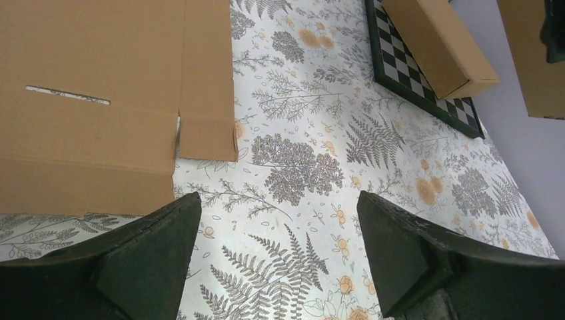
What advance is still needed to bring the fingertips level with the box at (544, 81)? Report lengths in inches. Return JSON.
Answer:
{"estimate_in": 8.1}
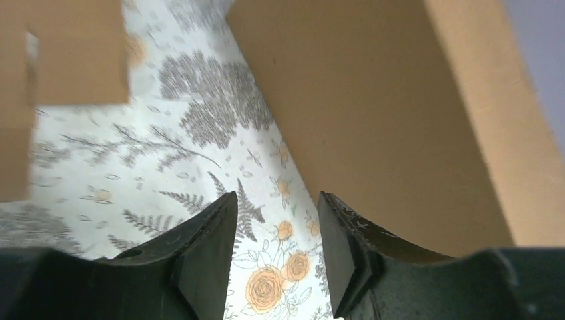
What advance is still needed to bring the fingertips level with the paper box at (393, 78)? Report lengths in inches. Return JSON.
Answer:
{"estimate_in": 2.6}
